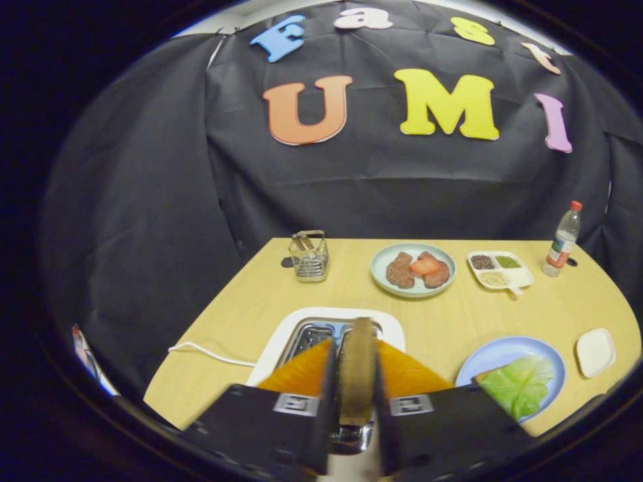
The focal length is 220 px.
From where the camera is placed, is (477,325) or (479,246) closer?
(477,325)

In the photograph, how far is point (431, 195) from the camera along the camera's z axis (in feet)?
2.087

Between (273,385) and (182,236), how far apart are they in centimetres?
73.7

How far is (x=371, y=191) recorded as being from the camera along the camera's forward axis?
68.2cm

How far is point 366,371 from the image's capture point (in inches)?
3.49

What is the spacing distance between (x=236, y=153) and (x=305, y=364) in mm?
803

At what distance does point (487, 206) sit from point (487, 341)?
1.912 feet

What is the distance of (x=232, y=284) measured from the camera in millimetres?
514

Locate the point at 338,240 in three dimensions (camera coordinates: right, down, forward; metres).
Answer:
(0.053, -0.001, 0.678)

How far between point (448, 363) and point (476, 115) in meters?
0.812

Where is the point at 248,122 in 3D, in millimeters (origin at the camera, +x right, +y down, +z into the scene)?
(-293, -489, 637)

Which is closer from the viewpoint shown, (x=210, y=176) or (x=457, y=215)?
(x=457, y=215)

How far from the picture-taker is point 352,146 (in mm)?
628

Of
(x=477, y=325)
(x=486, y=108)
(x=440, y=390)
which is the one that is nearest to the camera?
(x=440, y=390)

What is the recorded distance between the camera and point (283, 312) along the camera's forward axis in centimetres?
40.8

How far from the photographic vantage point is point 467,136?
0.509m

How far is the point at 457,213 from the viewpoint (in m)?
0.639

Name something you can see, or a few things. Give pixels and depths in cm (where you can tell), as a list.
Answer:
- upright bread slice (358, 364): 9.5 cm
- toaster (335, 335)
- blue plate (497, 355): 19.6 cm
